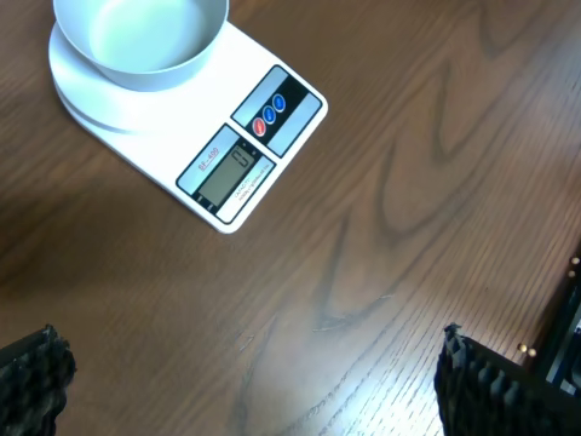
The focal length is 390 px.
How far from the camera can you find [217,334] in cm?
30.7

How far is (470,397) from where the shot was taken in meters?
0.09

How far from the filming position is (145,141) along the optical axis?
0.30m

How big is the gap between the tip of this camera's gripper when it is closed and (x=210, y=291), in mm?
227

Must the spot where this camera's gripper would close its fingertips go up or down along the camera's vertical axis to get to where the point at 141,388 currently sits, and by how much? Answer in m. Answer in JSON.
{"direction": "down", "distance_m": 0.095}

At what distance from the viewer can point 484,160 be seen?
392 mm

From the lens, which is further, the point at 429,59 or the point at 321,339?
the point at 429,59

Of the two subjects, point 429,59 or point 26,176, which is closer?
point 26,176

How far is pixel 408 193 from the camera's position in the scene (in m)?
0.37

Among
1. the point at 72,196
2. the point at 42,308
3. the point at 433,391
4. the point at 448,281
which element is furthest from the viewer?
the point at 448,281

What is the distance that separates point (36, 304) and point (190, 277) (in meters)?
0.12

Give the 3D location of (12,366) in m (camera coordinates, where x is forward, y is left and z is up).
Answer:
(0.072, 0.055, -0.029)

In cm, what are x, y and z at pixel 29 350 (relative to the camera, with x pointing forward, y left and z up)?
(7.9, 5.6, -2.8)

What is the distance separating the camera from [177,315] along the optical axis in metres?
0.30

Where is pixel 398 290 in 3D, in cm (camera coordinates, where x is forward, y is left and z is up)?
(34.5, -9.2, -6.2)

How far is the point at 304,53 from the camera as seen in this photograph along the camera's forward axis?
0.38m

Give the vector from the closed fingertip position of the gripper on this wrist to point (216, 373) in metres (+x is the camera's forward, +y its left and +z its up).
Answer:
(0.206, 0.049, -0.087)

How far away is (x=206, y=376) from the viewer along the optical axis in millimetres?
299

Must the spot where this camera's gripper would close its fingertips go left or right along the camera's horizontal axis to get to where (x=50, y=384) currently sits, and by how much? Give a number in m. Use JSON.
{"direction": "left", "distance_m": 0.048}

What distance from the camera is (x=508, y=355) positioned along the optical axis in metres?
0.35

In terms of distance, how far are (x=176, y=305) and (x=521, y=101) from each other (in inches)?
15.35

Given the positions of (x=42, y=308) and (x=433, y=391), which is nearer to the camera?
(x=42, y=308)

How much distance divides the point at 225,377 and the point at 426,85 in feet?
1.08

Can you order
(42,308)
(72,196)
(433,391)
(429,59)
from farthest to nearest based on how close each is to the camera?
1. (429,59)
2. (433,391)
3. (72,196)
4. (42,308)

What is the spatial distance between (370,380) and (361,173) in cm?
17.6

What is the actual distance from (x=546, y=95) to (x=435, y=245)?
211 mm

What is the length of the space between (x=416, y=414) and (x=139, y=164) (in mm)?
300
